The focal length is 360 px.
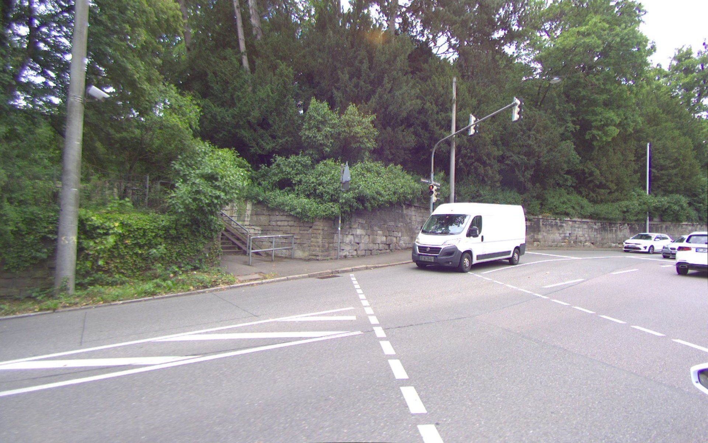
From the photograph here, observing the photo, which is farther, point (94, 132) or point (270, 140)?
point (270, 140)

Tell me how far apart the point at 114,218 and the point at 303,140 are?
852cm

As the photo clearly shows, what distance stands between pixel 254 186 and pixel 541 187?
21.7 metres

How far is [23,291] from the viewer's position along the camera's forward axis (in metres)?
8.21

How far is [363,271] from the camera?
1206cm

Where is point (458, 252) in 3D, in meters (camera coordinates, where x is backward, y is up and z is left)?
(-12.62, -0.94, -3.53)

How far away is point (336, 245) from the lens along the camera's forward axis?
14.1 meters

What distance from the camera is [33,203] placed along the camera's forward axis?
30.6 ft

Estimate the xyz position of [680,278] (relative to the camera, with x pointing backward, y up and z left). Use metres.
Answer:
(-11.78, -1.68, -10.52)

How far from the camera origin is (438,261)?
1450 cm

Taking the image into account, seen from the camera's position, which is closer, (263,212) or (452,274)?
(452,274)

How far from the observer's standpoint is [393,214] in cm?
1760

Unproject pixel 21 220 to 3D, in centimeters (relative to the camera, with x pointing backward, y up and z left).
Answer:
(-821, 7, 757)

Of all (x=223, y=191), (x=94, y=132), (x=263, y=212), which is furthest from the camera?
(x=263, y=212)

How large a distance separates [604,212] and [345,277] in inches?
1099

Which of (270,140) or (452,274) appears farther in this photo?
(270,140)

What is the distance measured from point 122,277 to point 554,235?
28.4 m

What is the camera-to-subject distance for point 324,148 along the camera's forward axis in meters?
16.2

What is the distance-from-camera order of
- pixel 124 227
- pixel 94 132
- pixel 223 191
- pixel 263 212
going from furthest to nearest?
pixel 263 212
pixel 94 132
pixel 223 191
pixel 124 227

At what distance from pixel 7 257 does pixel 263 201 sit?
8.26 meters

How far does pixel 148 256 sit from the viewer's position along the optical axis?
974 centimetres

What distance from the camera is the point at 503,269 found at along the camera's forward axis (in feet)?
42.1

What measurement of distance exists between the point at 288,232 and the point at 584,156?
27935 millimetres
